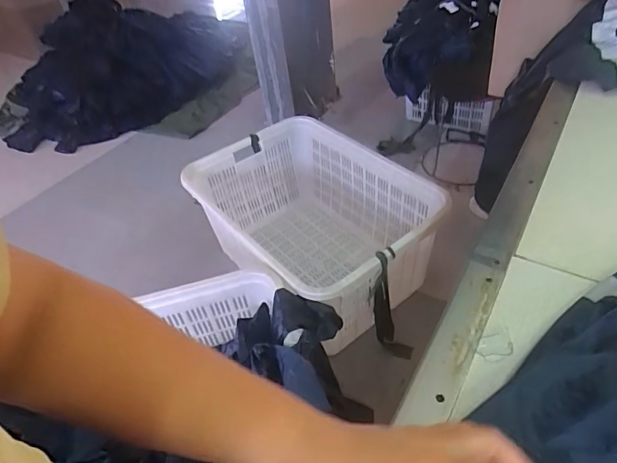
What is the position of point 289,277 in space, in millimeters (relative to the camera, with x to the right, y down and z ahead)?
(-50, 123, 1182)

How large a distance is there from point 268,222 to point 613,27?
4.484 ft

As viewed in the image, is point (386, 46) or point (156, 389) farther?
point (386, 46)

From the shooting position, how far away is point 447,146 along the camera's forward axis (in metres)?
2.614

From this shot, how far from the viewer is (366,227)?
1873mm

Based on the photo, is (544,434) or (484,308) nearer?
(544,434)

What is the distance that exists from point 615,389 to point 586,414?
3.9 centimetres

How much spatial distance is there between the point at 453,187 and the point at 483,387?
1.957 meters

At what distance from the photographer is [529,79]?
1.265m

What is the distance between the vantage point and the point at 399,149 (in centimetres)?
256.4

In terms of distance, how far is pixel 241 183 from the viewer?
177.4cm

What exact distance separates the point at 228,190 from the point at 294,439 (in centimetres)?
152.2

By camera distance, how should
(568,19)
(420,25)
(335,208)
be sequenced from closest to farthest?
1. (568,19)
2. (335,208)
3. (420,25)

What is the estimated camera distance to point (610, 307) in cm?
47.2

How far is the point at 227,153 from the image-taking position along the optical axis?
1.663m

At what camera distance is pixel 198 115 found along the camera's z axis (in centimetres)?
255.9

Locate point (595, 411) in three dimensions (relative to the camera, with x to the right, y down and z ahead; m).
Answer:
(0.259, 0.162, 0.387)

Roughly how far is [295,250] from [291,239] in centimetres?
5.9

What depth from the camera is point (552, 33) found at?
1412mm

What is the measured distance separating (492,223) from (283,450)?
1.772ft

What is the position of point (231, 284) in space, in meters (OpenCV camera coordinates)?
(-0.209, 0.145, 1.217)

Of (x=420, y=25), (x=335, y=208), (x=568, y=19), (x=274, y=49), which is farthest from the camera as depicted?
(x=420, y=25)

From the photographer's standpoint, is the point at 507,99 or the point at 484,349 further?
the point at 507,99
